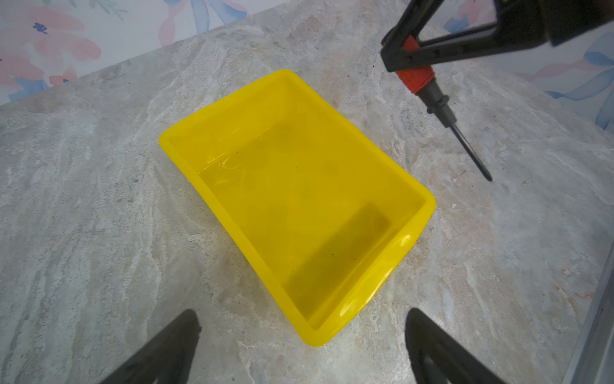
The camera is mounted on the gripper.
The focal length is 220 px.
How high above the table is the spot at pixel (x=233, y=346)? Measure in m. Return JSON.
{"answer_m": 0.000}

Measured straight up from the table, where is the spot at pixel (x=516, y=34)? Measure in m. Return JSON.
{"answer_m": 0.210}

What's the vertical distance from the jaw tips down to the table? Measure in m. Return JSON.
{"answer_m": 0.153}

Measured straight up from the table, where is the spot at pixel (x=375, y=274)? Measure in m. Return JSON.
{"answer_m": 0.074}

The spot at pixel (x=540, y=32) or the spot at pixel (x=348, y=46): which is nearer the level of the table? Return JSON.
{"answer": "spot at pixel (x=348, y=46)"}

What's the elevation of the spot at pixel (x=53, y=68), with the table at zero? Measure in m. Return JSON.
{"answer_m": 0.017}

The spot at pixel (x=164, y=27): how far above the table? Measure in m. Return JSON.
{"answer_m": 0.017}

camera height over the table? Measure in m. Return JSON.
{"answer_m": 0.259}

